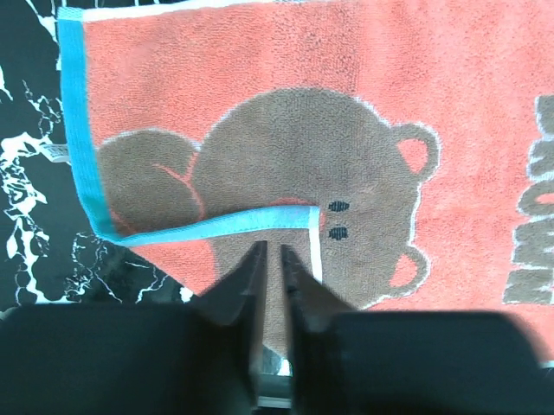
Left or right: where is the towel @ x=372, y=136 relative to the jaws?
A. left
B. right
B
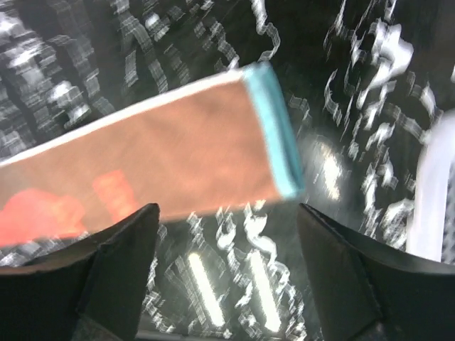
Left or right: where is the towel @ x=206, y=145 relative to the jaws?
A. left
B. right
A
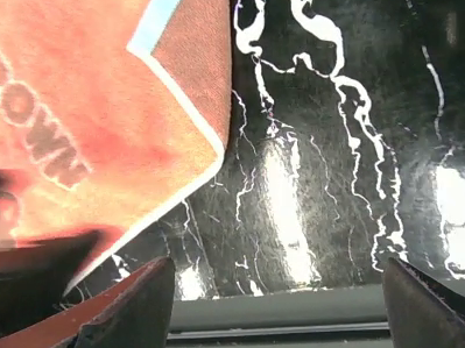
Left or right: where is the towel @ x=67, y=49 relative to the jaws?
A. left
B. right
A
